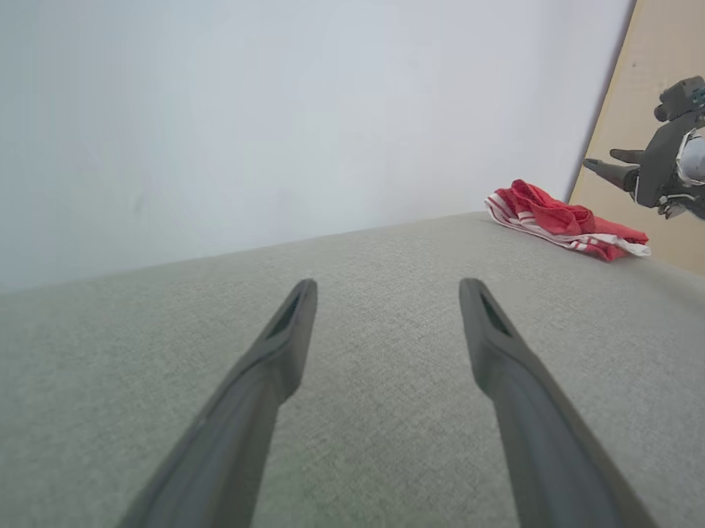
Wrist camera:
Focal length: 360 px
What depth does the camera see the white wall located at (208, 109) at?
approximately 401 mm
What depth does the camera see point (625, 239) at?
approximately 406 mm
What depth does the camera see the garment located at (561, 220) at?
approximately 432 mm
What depth does the camera see point (504, 116) at?
approximately 672 mm
What depth does the camera see point (144, 163) at?
approximately 387 mm
What depth does the camera see point (247, 30) at?
approximately 390 mm
